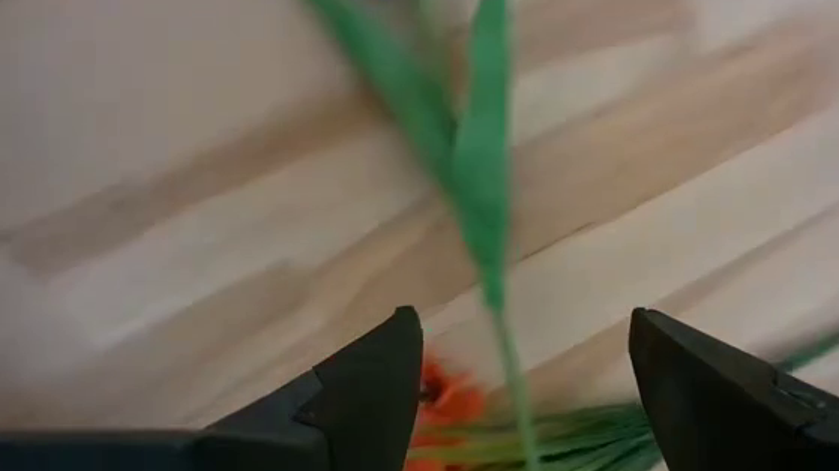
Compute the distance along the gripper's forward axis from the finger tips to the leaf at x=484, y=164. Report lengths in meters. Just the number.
0.074
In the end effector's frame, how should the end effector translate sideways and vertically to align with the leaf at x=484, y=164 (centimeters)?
left: 1.1 and up: 2.3
